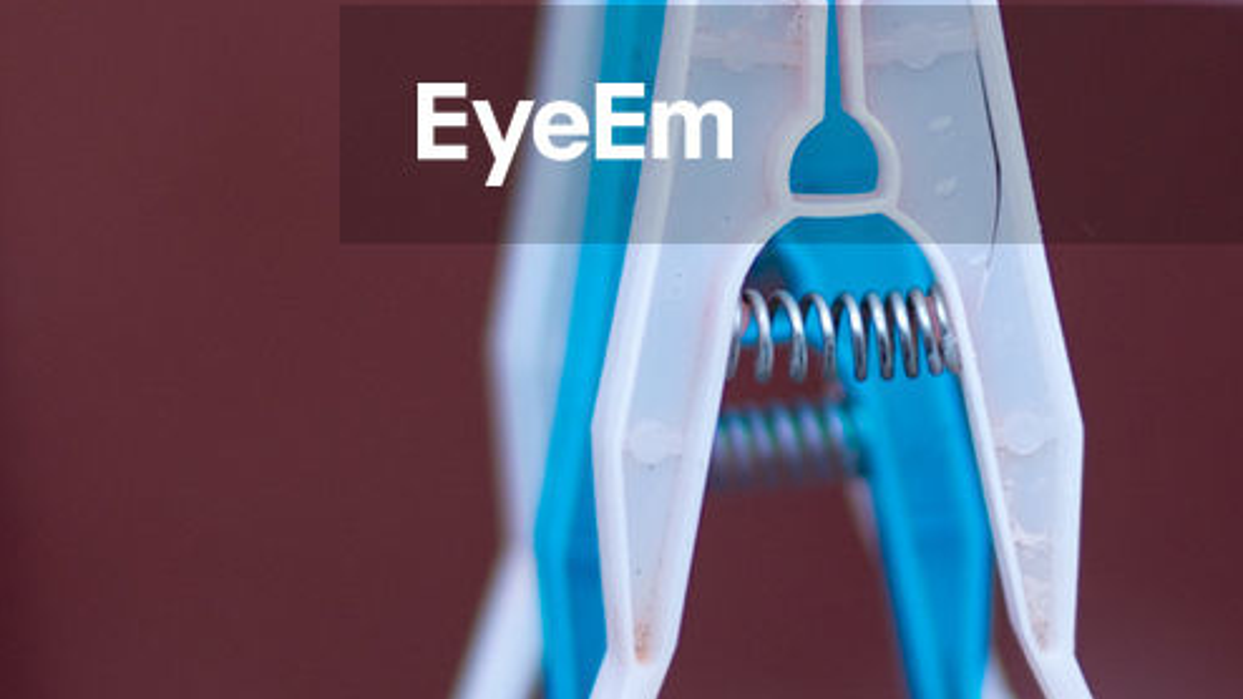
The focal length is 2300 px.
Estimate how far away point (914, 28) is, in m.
0.131
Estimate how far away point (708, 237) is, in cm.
13.0
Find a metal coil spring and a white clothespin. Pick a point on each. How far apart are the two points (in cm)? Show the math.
Metal coil spring: pixel (844, 333), depth ≈ 13.1 cm
White clothespin: pixel (753, 189), depth ≈ 13.0 cm
Difference in the image plane ≈ 1.0 cm
Depth difference = 13.1 − 13.0 = 0.1 cm
Total distance = √(difference in the image plane² + depth difference²) = √(1.0² + 0.1²) = 1.0 cm
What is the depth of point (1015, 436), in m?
0.133
